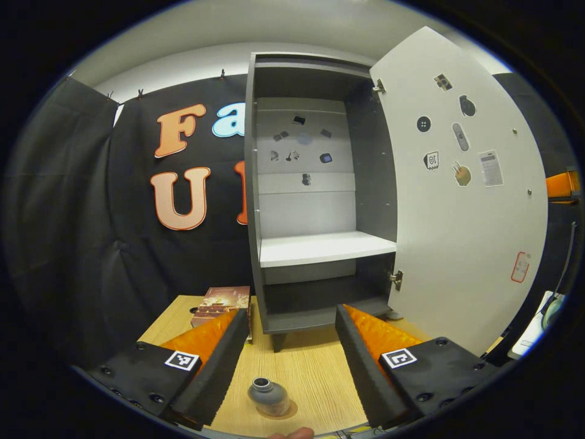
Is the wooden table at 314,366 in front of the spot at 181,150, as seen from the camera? yes
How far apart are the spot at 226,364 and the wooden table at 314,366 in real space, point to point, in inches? 18.7
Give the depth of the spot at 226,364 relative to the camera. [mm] 78
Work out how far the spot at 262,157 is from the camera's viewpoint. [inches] 26.6
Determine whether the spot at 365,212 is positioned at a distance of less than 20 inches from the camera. no
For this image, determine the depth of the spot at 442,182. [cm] 28.8
